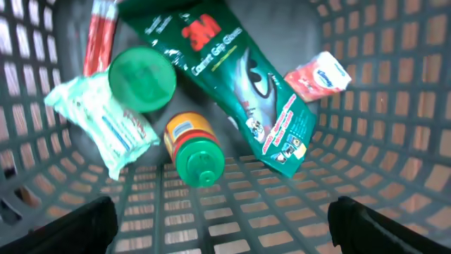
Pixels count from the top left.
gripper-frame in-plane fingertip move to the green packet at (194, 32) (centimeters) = left by 3.7 and up by 5.5
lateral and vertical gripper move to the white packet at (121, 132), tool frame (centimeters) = left by 12.4 and down by 5.3
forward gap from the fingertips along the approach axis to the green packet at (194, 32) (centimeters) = 22.1
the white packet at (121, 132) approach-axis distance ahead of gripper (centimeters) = 17.0
